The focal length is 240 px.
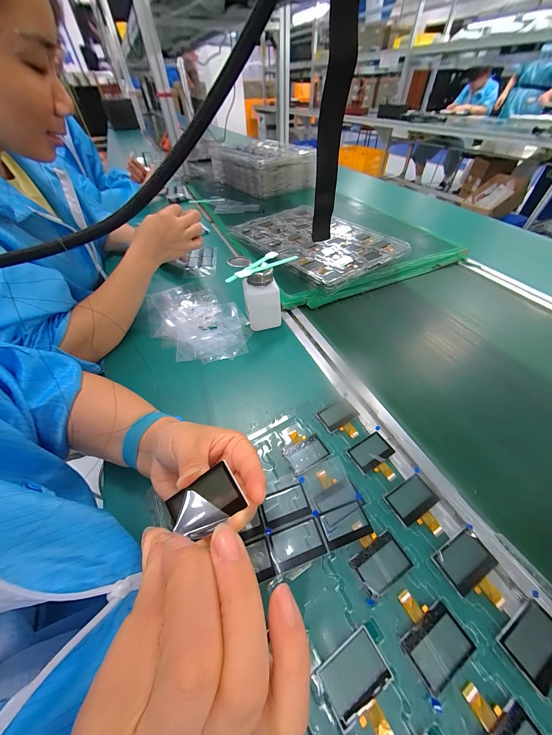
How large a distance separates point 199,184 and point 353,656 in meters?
1.467

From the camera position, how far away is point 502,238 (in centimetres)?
73.6

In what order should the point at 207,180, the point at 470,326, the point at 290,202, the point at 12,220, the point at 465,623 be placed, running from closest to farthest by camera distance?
1. the point at 465,623
2. the point at 12,220
3. the point at 470,326
4. the point at 290,202
5. the point at 207,180

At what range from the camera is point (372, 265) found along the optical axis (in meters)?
0.497

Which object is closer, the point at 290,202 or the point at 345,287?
the point at 345,287

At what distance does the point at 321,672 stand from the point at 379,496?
0.443 feet

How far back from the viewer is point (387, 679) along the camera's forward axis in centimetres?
17.2

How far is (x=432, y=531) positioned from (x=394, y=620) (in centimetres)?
7.8

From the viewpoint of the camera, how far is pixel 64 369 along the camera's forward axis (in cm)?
27.6

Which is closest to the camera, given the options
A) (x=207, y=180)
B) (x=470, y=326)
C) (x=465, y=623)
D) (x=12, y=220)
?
(x=465, y=623)

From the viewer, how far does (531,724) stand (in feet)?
0.514

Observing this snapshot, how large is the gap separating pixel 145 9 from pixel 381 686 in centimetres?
141.1

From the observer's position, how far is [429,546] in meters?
0.218

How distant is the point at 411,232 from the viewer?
0.740 meters

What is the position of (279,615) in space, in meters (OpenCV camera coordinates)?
(0.001, 0.095, 0.093)

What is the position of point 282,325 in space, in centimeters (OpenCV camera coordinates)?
(1.2, -7.3, 42.4)

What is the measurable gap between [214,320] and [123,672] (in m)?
0.403

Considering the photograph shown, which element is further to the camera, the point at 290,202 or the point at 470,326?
the point at 290,202

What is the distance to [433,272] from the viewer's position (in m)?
0.530

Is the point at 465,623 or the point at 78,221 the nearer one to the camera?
the point at 465,623

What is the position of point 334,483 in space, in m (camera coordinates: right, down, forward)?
(0.061, 0.122, 0.254)

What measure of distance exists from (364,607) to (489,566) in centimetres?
11.4

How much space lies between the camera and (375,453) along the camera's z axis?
272 mm
